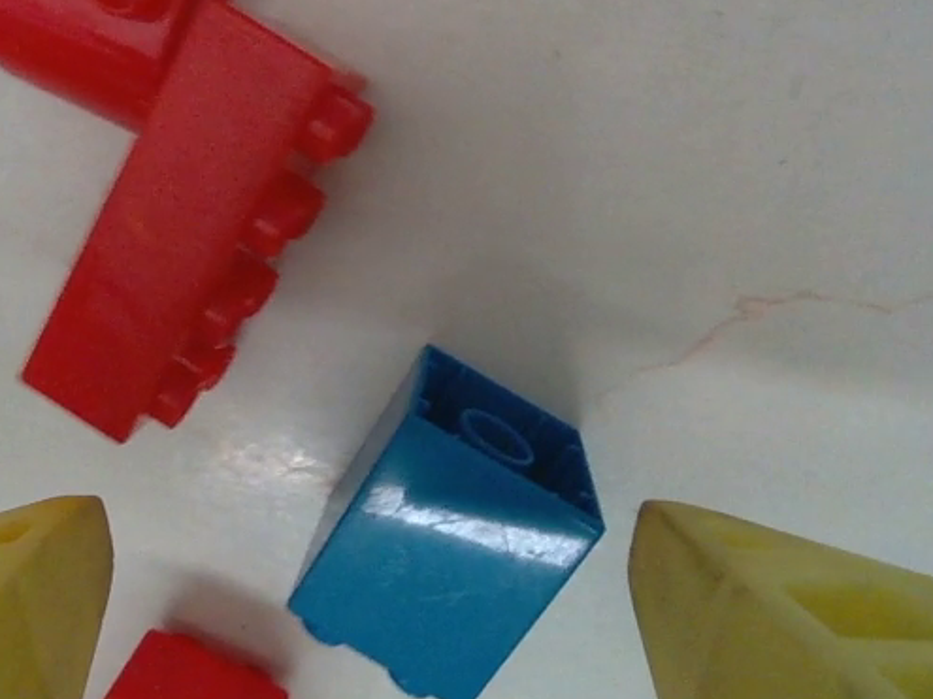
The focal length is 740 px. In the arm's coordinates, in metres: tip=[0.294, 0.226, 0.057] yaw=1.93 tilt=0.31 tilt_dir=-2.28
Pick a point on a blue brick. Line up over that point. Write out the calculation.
Blue brick: at (451, 545)
Going straight down, the gripper lands at: (383, 498)
Offset right in the image ≈ 0.010 m
Offset up in the image ≈ -0.006 m
Image right, in the arm's axes = (cos(yaw), sin(yaw)) = (cos(1.93), sin(1.93)) = (-0.352, 0.936)
Image up, in the arm's axes = (-sin(yaw), cos(yaw)) = (-0.936, -0.352)
Move = offset right * image right + offset up * image up = 0.010 * (-0.352, 0.936) + (-0.006) * (-0.936, -0.352) = (0.002, 0.011) m
Goal = tip + move = (0.294, 0.226) + (0.002, 0.011) = (0.296, 0.237) m
Distance to move = sqrt(0.002^2 + 0.011^2) = 0.011 m
Lined up before moving (within 0.02 m)? 0.011 < 0.02, so yes
